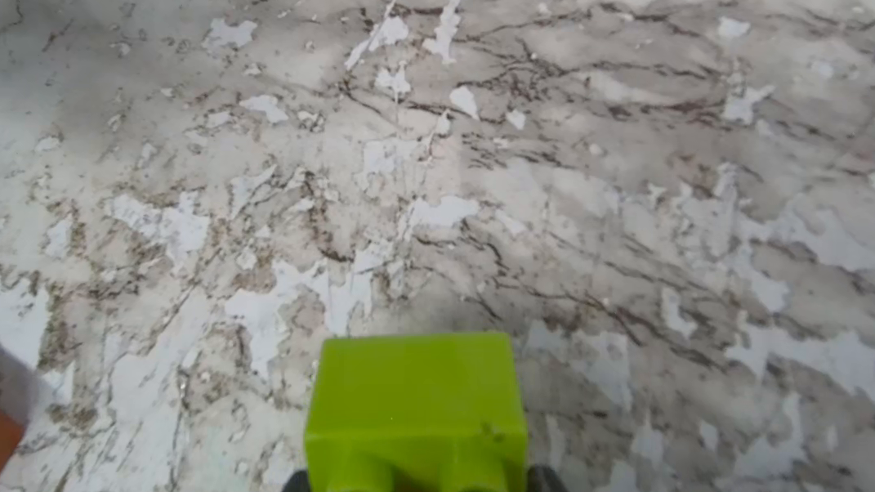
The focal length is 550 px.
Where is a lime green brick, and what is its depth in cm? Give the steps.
Position in the image: (417, 435)
Edge pixels: (304, 437), (526, 429)
Apparent span = √((526 - 304)² + (437 - 429)²) = 222 px
Physical span ≈ 3.0 cm
Depth = focal length × physical span / apparent span = 550 × 3.0 / 222 = 7.4 cm
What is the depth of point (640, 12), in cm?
13.7
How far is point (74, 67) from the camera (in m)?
0.164
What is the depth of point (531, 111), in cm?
13.3
